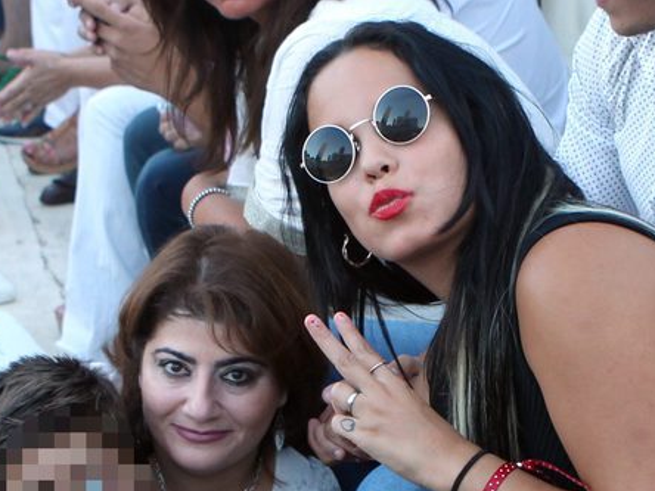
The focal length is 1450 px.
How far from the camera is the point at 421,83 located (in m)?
1.82

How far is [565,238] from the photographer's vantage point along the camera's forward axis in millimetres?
1564

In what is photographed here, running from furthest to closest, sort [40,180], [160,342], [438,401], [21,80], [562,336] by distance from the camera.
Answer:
[40,180], [21,80], [160,342], [438,401], [562,336]

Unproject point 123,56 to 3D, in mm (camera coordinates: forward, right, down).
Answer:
(3267, -459, -425)

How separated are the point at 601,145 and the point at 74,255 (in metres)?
1.73

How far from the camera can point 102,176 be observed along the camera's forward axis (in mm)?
3698

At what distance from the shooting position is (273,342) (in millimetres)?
2231

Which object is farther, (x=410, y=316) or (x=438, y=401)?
(x=410, y=316)

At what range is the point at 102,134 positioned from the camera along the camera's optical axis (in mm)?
3749

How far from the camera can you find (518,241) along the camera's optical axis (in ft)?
5.39

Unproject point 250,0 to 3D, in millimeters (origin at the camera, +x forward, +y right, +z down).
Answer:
(2880, -154, -486)

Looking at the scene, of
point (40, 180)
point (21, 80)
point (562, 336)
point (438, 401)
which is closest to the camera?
point (562, 336)

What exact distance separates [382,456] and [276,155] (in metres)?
0.86

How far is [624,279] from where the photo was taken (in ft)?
4.98

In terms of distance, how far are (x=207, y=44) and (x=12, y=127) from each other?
2.62 meters

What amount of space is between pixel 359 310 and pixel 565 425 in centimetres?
57

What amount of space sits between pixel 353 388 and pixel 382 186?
0.82 ft

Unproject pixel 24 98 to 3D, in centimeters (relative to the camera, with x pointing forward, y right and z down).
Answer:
(348, -73, -35)

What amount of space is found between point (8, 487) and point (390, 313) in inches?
26.0

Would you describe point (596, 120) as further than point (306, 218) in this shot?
Yes

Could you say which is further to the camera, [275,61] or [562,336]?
[275,61]

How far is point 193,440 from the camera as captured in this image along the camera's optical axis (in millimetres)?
2203

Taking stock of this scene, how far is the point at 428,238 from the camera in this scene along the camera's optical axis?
1768 millimetres
